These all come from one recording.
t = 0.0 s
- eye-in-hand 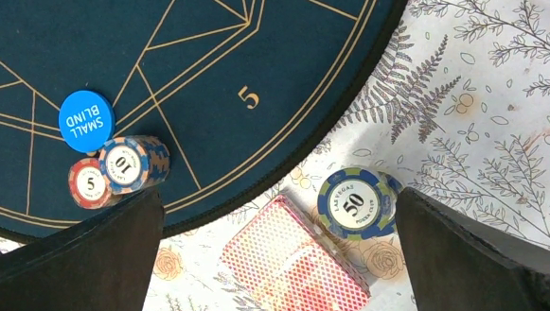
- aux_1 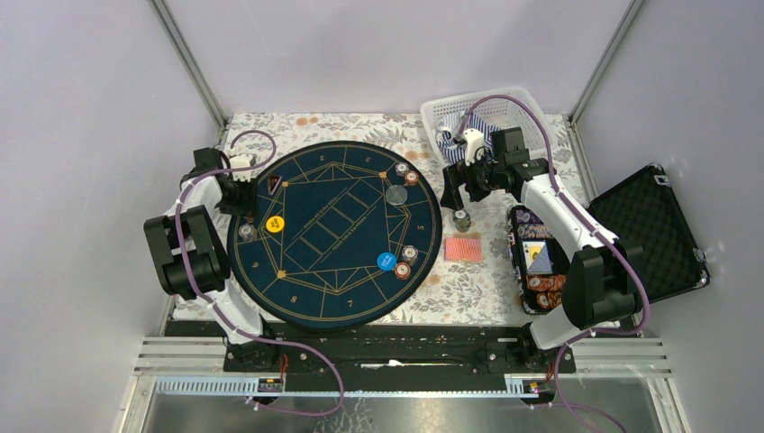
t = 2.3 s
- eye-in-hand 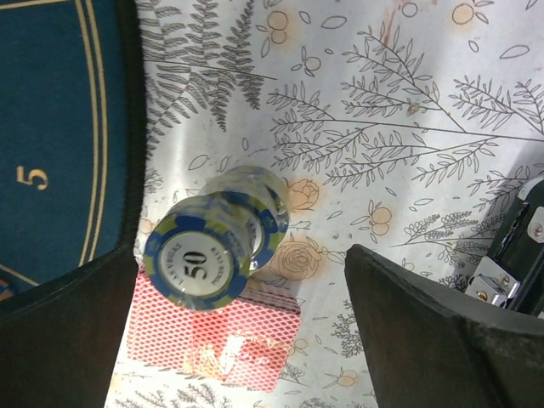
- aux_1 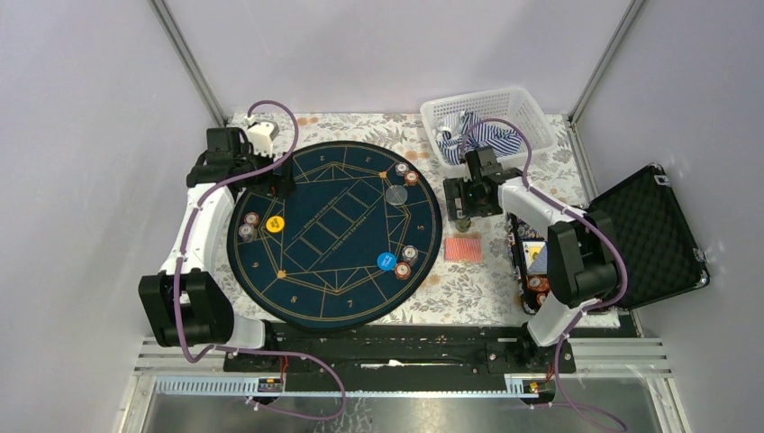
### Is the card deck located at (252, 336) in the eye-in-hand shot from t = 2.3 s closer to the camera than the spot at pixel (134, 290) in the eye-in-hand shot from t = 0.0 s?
no

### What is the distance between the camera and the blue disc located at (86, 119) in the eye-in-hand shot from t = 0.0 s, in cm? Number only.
32.8

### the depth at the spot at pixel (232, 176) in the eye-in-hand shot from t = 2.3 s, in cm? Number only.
16.2

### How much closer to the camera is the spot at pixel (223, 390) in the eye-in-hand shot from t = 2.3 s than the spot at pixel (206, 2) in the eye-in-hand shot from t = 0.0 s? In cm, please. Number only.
4.7

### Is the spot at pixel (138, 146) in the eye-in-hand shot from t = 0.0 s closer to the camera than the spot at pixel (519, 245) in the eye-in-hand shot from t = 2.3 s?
no

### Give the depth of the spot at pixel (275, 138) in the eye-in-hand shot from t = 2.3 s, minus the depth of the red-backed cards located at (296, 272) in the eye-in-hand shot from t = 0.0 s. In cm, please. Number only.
-10.1

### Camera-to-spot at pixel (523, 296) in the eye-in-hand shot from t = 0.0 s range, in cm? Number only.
7.1

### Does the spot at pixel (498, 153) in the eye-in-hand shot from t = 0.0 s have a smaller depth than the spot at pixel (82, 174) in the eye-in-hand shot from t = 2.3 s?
no

